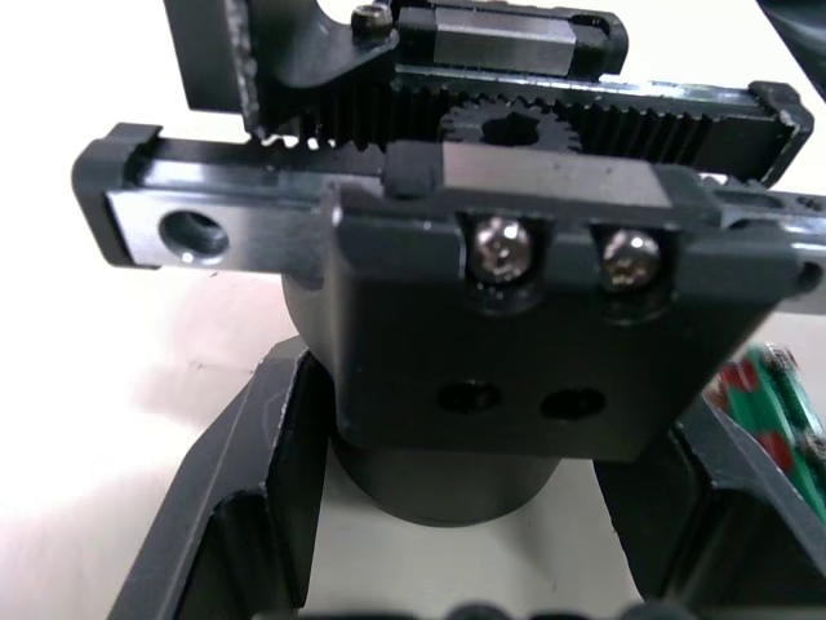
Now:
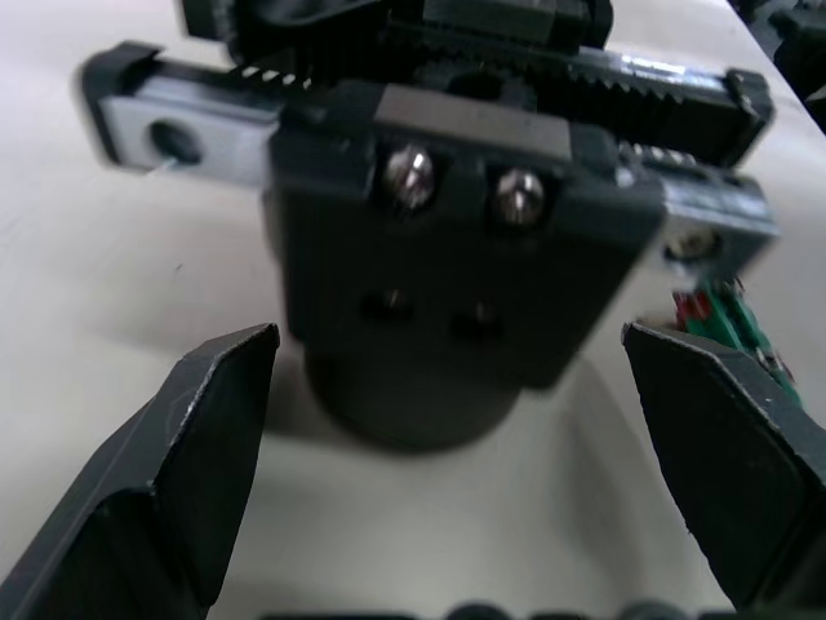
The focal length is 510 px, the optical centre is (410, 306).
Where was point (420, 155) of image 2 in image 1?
moved
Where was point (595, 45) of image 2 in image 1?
moved
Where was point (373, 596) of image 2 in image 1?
out of view
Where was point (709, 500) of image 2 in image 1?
on the gripper
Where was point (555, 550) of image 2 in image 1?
out of view
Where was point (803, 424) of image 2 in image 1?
on the gripper
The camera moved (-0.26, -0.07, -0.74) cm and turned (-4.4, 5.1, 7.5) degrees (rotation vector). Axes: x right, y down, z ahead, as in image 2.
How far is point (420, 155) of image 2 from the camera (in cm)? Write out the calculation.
Same point in image 1: it moved, so can't triangulate
Depth by eye: about 5.4 cm
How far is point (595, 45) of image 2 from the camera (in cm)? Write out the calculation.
Same point in image 1: it moved, so can't triangulate
Depth by eye: about 8.0 cm
